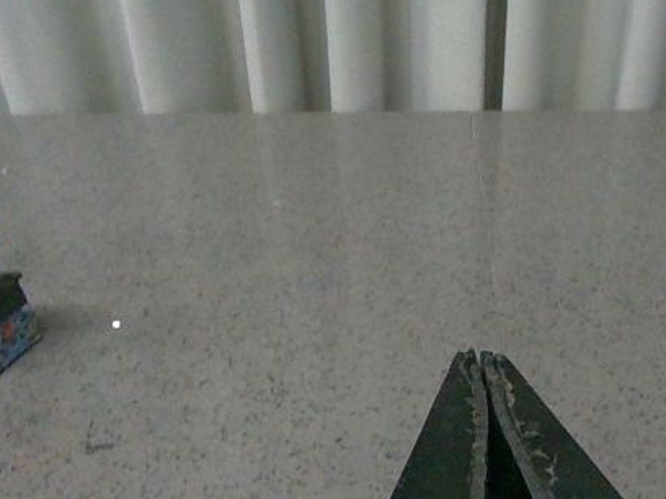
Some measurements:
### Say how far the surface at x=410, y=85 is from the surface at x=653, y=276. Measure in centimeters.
37.4 centimeters

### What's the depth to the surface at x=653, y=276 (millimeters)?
387 millimeters

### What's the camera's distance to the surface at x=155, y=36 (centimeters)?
67.1 centimeters

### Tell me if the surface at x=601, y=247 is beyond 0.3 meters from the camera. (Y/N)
Y

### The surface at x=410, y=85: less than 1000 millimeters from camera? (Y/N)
Y

